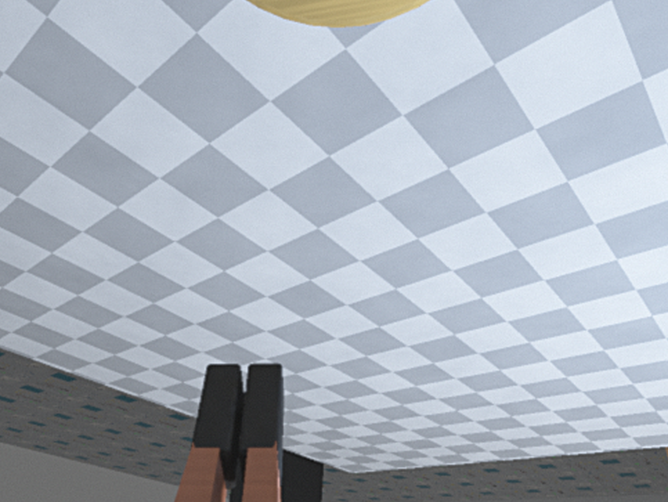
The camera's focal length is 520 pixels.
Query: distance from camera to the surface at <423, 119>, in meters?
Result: roughly 0.286 meters
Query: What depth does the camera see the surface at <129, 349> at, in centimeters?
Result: roughly 56.9 centimeters
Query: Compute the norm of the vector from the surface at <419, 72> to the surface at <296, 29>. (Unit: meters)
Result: roughly 0.063 meters
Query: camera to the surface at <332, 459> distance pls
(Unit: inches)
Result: roughly 37.2 inches
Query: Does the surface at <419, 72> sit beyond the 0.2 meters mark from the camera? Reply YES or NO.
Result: YES
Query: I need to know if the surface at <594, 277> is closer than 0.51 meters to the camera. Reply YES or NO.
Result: YES
